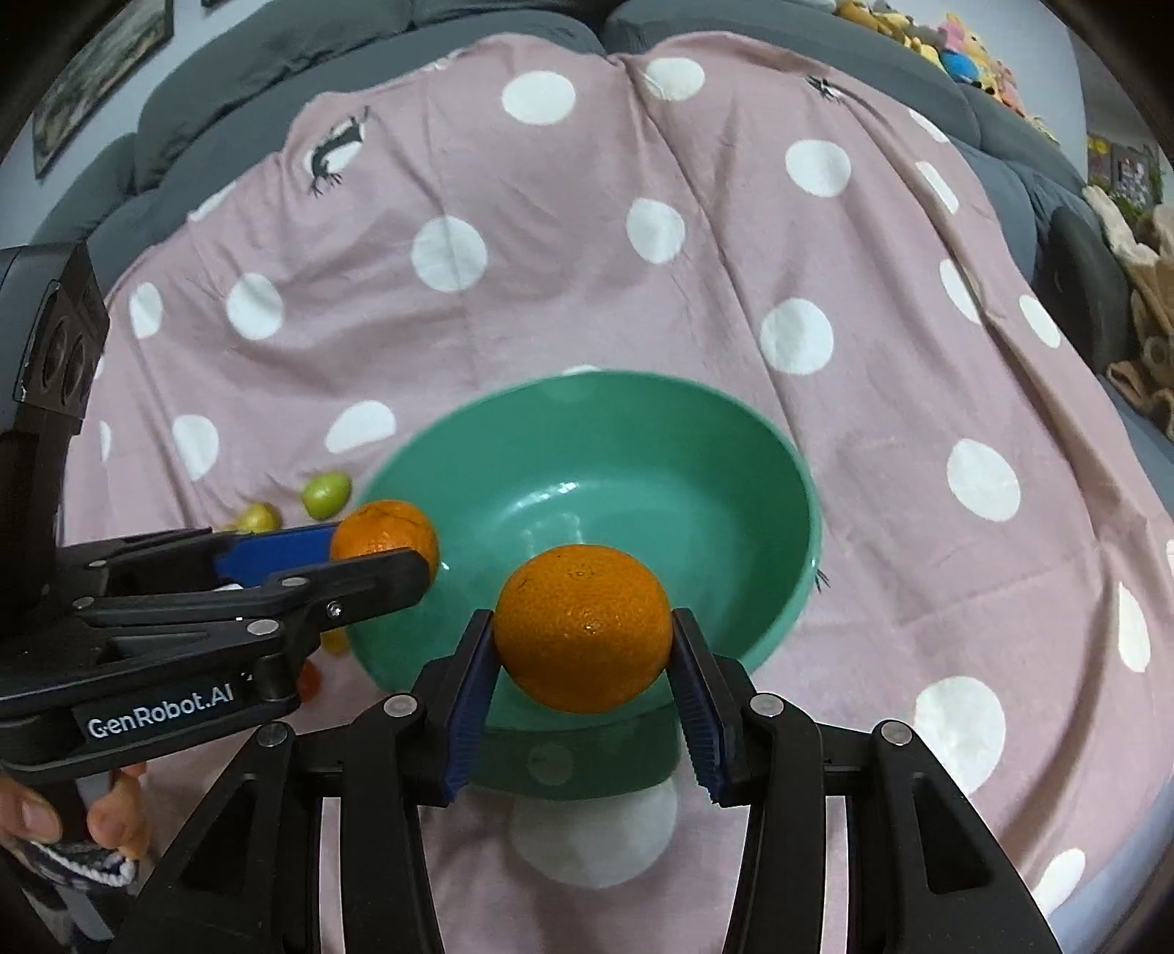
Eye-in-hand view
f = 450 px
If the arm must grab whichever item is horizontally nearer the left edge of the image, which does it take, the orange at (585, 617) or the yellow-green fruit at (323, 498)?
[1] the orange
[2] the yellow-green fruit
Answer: 2
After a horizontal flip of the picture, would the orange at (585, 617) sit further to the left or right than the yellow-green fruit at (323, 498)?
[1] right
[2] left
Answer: 2
